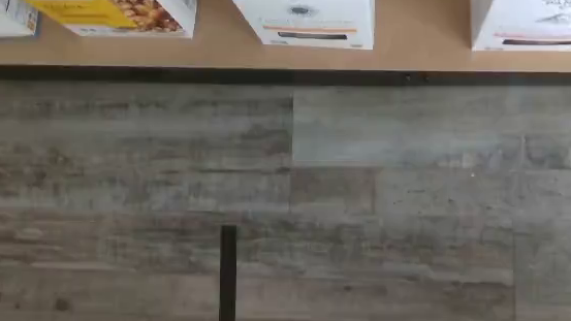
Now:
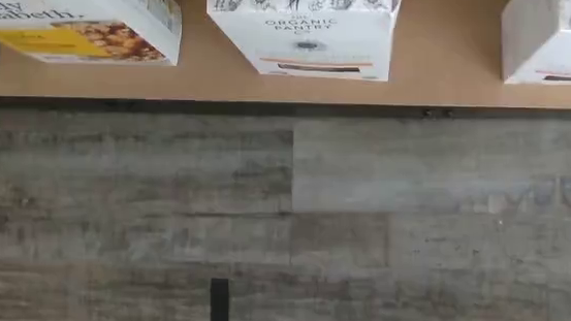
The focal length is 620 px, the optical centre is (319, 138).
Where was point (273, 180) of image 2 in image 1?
[275, 140]
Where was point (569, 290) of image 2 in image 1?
[532, 233]
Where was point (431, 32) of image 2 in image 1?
[410, 8]
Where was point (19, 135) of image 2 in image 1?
[55, 103]
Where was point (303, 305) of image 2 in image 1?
[300, 247]
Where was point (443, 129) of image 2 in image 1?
[424, 95]
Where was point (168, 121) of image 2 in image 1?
[185, 90]
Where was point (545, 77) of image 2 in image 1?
[504, 42]
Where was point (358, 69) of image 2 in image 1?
[346, 36]
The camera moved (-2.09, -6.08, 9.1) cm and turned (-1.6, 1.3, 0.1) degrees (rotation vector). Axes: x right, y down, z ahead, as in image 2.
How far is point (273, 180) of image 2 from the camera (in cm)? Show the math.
Same point in image 1: (275, 140)
Lens distortion: small
Without the rotation = (275, 140) rotated by (1.6, -1.3, -0.1) degrees = (261, 123)
Disparity in y = 123 − 180 = -57 px
Pixels from centre = 123 − 138 = -15 px
Depth = (focal length × move down − pixels from centre × move ahead) ÷ disparity = (620 × (-6.08) − (-15) × 9.1) ÷ (-57) = (-3769.6 − (-136.5)) ÷ (-57) = -3633.1 ÷ (-57) = 63.7 cm
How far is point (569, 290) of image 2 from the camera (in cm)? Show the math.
Same point in image 1: (532, 233)
Lens distortion: small
Without the rotation = (532, 233) rotated by (1.6, -1.3, -0.1) degrees = (516, 214)
Disparity in y = 214 − 290 = -76 px
Pixels from centre = 214 − 138 = 76 px
Depth = (focal length × move down − pixels from centre × move ahead) ÷ disparity = (620 × (-6.08) − 76 × 9.1) ÷ (-76) = (-3769.6 − 691.6) ÷ (-76) = -4461.2 ÷ (-76) = 58.7 cm
